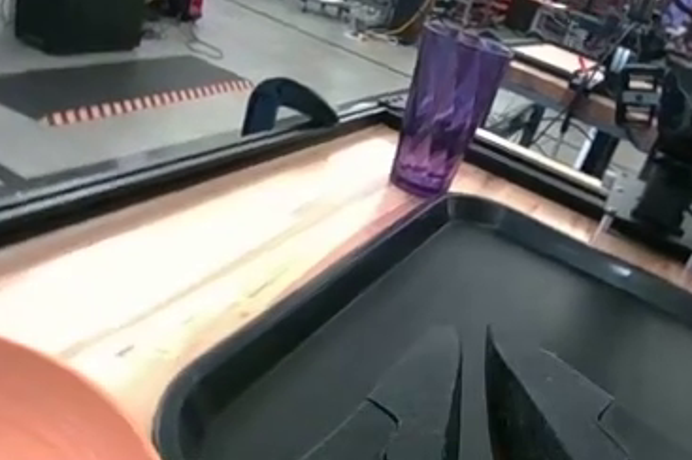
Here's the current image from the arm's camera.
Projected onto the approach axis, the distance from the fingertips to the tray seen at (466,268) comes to 38 centimetres.
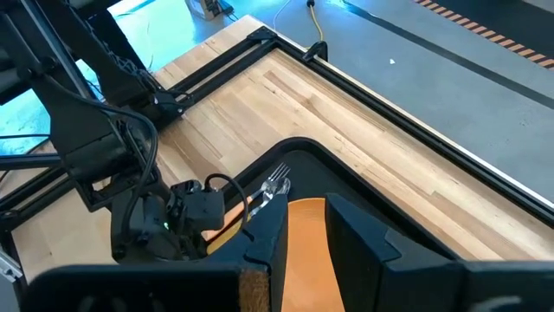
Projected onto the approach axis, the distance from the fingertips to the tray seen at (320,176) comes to 40 centimetres.
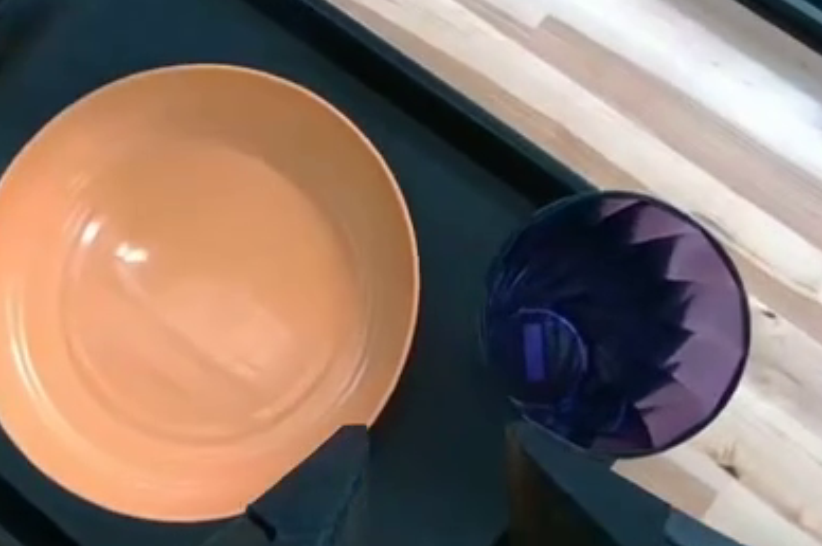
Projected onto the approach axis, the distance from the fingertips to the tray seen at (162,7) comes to 38 centimetres.
